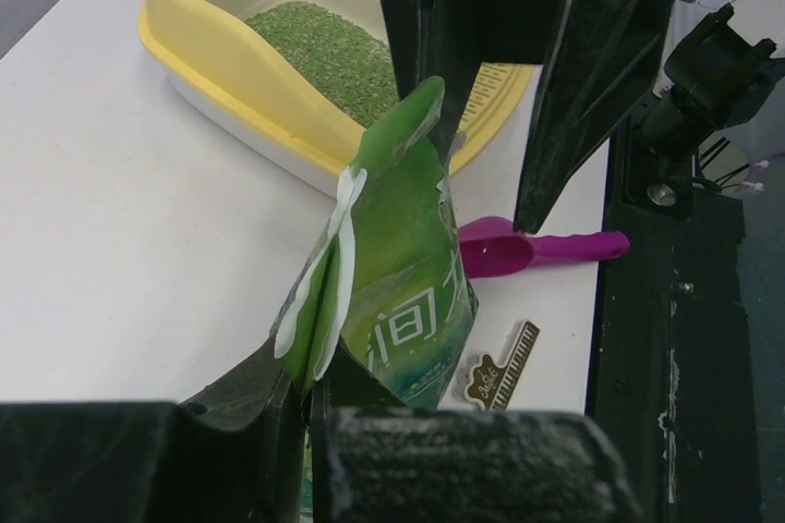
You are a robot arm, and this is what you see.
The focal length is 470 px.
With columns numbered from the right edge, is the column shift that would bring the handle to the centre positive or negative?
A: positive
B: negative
A
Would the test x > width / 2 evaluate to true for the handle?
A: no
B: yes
B
